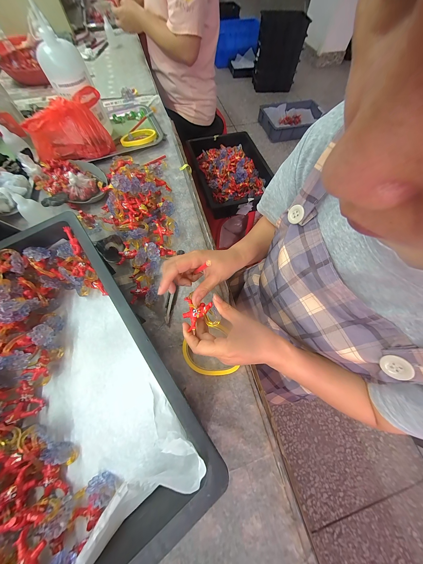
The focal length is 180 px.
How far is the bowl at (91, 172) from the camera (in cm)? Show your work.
Edges: (85, 161), (86, 204)
Physical span ≈ 10.3 cm
Span in pixels = sqrt((86 - 85)^2 + (204 - 161)^2) = 43 px
Depth = focal length * physical span / span in pixels = 180 * 10.3 / 43 = 43.1 cm
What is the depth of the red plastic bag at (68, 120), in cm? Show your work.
Edges: (20, 126), (100, 99)
Physical span ≈ 20.8 cm
Span in pixels = sqrt((100 - 20)^2 + (126 - 99)^2) = 84 px
Depth = focal length * physical span / span in pixels = 180 * 20.8 / 84 = 44.6 cm
